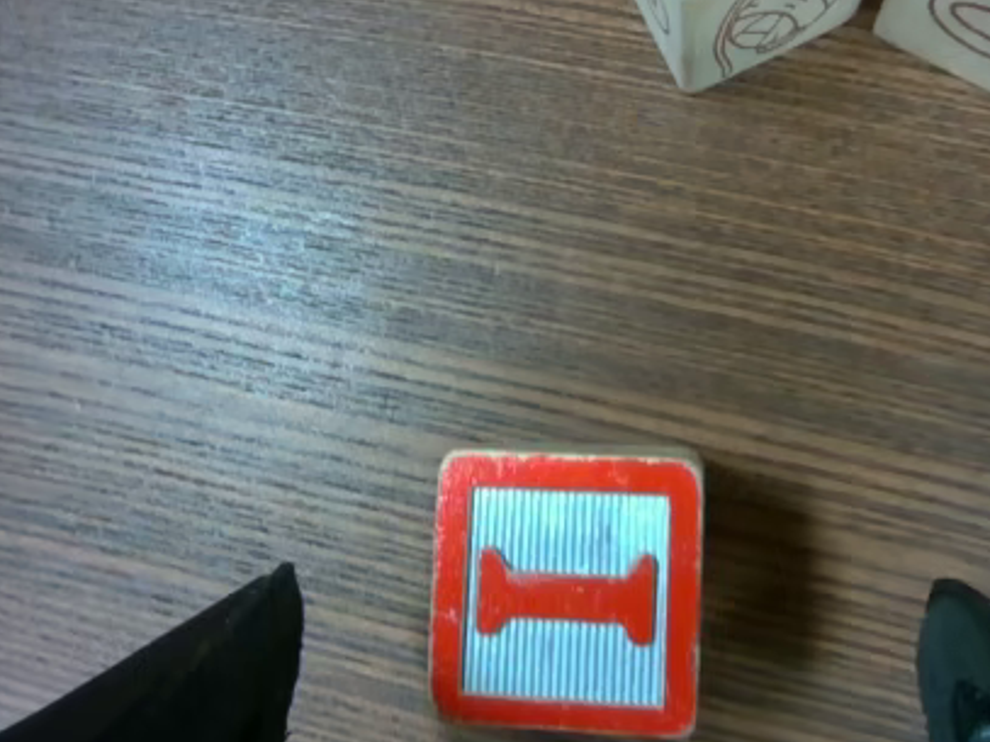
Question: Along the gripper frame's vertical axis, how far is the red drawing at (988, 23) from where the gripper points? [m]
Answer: up: 0.065 metres

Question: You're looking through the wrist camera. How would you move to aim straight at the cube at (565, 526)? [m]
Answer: left: 0.005 metres and up: 0.015 metres

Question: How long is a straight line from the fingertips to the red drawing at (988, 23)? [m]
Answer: roughly 0.090 metres

